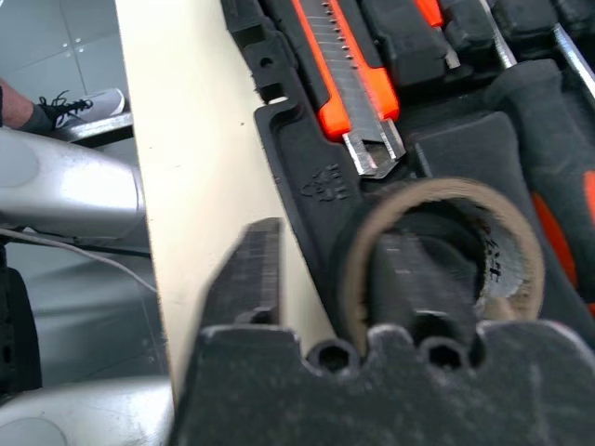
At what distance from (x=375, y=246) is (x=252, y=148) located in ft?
0.29

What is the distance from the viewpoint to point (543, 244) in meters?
0.12

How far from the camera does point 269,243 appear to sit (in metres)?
0.09

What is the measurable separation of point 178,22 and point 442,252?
160mm

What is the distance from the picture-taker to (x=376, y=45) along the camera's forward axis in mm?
145

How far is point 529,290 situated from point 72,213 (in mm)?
363

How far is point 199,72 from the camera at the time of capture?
0.17 metres

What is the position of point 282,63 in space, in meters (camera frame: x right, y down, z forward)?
(-0.004, -0.058, 0.135)

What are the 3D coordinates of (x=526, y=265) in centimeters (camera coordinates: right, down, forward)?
(6.5, 1.2, 10.2)

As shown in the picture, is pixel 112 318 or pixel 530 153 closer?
pixel 530 153

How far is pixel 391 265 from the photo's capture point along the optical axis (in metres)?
0.08

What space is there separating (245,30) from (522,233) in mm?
119

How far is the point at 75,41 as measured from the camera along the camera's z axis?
43.94 inches

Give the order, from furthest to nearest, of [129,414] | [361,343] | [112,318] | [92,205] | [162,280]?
[112,318], [92,205], [129,414], [162,280], [361,343]

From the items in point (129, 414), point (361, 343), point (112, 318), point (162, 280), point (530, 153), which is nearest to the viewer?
point (361, 343)

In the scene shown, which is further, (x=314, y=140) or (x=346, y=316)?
(x=314, y=140)

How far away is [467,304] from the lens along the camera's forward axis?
0.07 m

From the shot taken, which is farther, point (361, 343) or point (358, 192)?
point (358, 192)

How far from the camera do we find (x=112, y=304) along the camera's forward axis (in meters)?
0.84

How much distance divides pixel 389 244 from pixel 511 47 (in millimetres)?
111

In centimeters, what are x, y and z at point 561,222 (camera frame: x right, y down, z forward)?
(8.6, 0.1, 11.8)

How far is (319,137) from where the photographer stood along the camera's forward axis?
13.1cm

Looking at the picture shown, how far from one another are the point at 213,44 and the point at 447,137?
115mm
